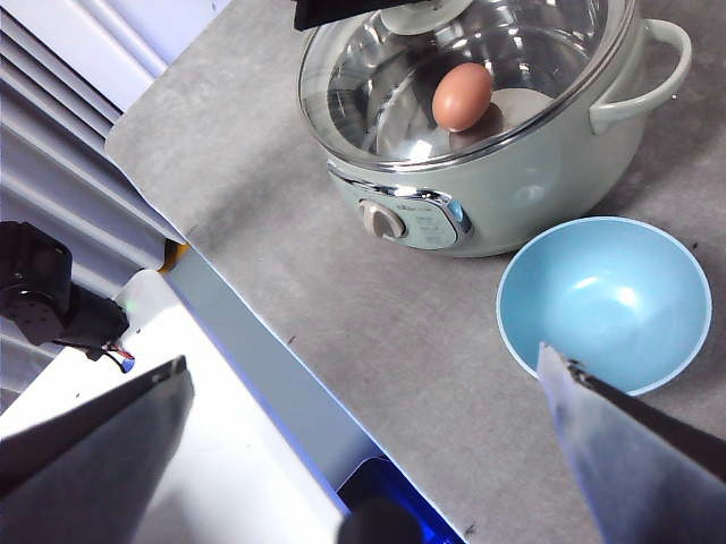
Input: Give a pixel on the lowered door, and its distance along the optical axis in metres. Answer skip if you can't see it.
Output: skip
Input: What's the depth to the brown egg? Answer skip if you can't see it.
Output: 0.396 metres
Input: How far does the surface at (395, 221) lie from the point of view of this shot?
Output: 0.360 metres
